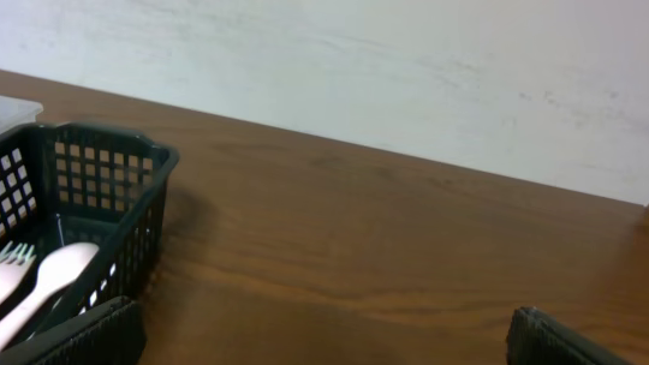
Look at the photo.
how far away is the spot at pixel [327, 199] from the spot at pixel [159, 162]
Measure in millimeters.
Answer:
205
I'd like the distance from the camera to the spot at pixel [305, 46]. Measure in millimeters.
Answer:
539
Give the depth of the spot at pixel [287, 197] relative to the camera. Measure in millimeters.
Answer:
452
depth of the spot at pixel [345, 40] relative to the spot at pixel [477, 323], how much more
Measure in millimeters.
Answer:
193
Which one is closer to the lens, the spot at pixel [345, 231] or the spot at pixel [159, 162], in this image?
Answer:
spot at pixel [159, 162]
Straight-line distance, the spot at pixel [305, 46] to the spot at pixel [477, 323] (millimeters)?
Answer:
403
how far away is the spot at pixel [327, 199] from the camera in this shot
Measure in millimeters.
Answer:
467
